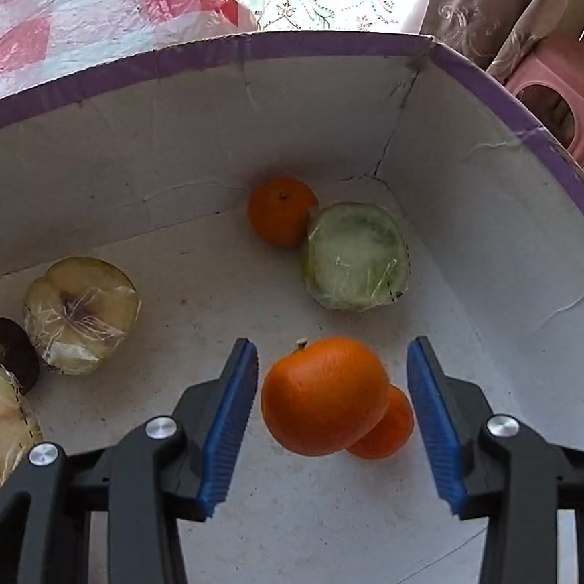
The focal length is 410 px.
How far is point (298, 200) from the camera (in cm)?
22.9
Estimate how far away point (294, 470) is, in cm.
18.1
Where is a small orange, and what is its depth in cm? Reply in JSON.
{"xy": [277, 210], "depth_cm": 22.6}
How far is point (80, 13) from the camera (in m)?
0.17
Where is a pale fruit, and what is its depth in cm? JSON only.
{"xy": [80, 310], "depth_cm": 17.3}
